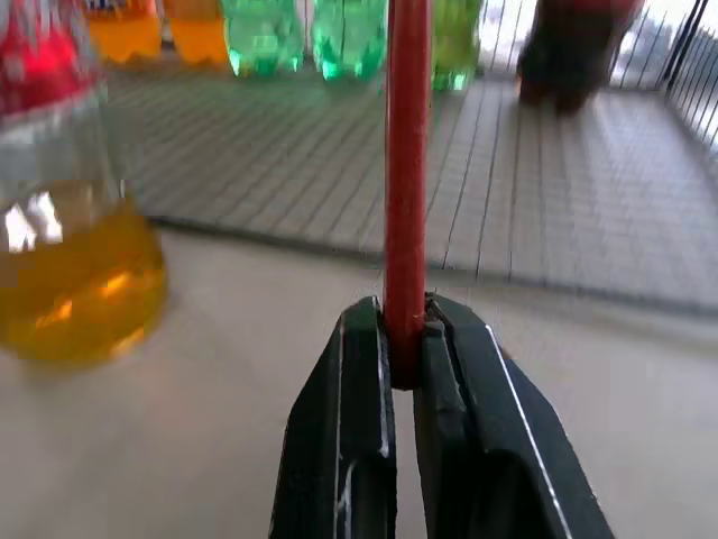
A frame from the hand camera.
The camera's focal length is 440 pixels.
1. Need to know the nearer one: the spot at pixel [688, 70] or the spot at pixel [588, 185]. Answer in a sentence.
Of the spot at pixel [688, 70] and the spot at pixel [588, 185], the camera is closer to the spot at pixel [588, 185].
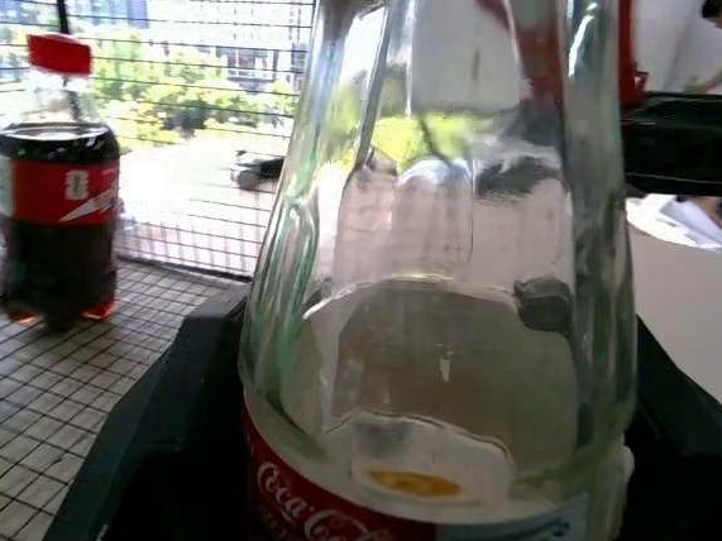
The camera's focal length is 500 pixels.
2. Need to know the nearer one: the spot at pixel [10, 386] or the spot at pixel [170, 307]. Answer in a sentence.
Of the spot at pixel [10, 386] and the spot at pixel [170, 307], the camera is closer to the spot at pixel [10, 386].
